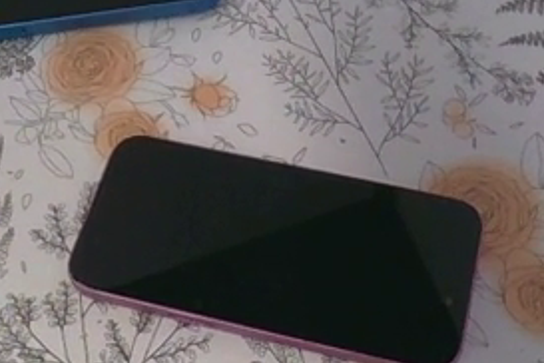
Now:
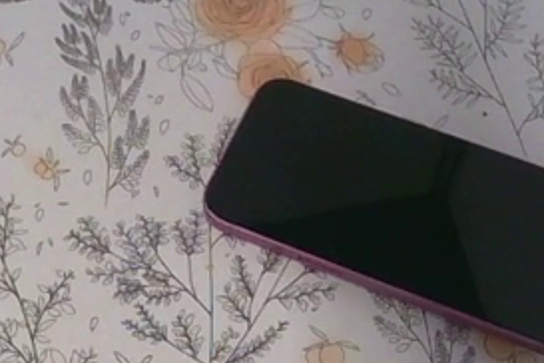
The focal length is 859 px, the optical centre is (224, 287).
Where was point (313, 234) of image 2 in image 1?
[181, 288]
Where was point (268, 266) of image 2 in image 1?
[140, 327]
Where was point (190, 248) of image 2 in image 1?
[62, 320]
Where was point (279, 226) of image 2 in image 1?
[146, 284]
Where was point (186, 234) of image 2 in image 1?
[57, 306]
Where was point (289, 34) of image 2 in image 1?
[142, 89]
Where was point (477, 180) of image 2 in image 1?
[337, 210]
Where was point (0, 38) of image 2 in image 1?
out of view
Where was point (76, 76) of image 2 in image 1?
out of view
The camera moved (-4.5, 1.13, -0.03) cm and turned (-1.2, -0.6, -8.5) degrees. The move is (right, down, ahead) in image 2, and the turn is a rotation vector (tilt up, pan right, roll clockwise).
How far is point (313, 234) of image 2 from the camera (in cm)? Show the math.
In image 1: (181, 288)
Lens distortion: small
Corrected for the turn = (181, 288) rotated by (1.2, 0.6, 8.5) degrees = (192, 264)
Shift in x = 192 − 313 = -121 px
Pixels from centre = 192 − 224 = -32 px
Depth = (focal length × move right − pixels from centre × move ahead) ÷ shift = (859 × (-4.5) − (-32) × (-0.03)) ÷ (-121) = (-3865.5 − 0.96) ÷ (-121) = -3866.46 ÷ (-121) = 32.0 cm
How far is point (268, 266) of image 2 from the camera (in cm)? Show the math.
In image 1: (140, 327)
Lens distortion: small
Corrected for the turn = (140, 327) rotated by (1.2, 0.6, 8.5) degrees = (145, 297)
Shift in x = 145 − 268 = -123 px
Pixels from centre = 145 − 224 = -79 px
Depth = (focal length × move right − pixels from centre × move ahead) ÷ shift = (859 × (-4.5) − (-79) × (-0.03)) ÷ (-123) = (-3865.5 − 2.37) ÷ (-123) = -3867.87 ÷ (-123) = 31.4 cm
